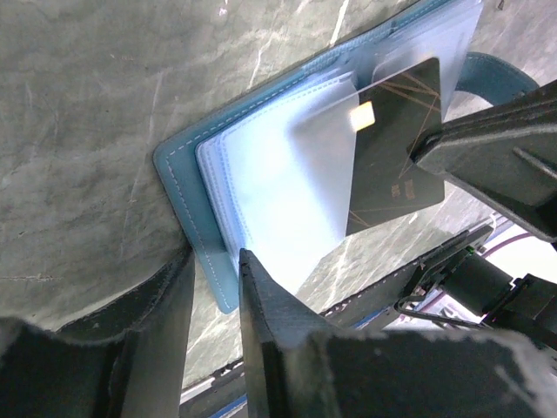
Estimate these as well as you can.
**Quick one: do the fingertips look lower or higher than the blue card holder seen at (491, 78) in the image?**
lower

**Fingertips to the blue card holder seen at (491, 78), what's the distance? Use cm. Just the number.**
15.6

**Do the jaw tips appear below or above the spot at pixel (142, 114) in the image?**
below

